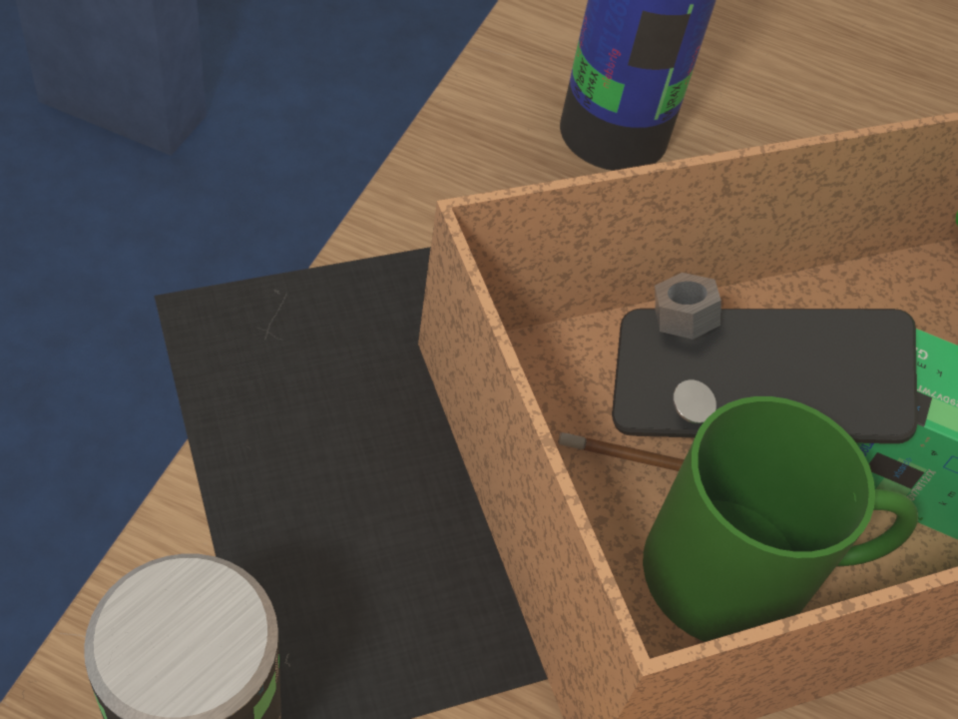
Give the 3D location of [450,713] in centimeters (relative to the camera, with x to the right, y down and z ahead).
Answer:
(-1.4, 16.9, 58.0)

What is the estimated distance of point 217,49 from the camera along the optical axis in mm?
2172

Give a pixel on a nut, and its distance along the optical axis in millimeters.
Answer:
[688,306], 632 millimeters

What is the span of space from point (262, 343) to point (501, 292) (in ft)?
0.46

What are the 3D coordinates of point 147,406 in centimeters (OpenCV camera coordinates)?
(-46.8, 6.7, 171.3)

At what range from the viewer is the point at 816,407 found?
24.20 inches

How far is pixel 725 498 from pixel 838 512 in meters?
0.08

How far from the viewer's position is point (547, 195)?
0.63 m

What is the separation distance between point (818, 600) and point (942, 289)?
10.00 inches

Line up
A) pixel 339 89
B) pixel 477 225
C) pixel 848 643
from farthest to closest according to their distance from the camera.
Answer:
pixel 339 89, pixel 477 225, pixel 848 643

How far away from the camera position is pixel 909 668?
0.62m

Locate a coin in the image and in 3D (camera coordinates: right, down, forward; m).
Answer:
(694, 400), at (0.110, 0.021, 0.624)

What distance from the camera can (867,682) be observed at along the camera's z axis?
615 mm

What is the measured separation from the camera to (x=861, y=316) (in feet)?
2.07

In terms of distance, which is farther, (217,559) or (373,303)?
(373,303)

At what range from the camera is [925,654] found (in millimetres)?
608

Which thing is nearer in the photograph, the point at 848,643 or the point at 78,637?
the point at 848,643

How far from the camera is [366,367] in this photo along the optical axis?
2.274 feet

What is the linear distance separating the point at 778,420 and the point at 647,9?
0.870ft
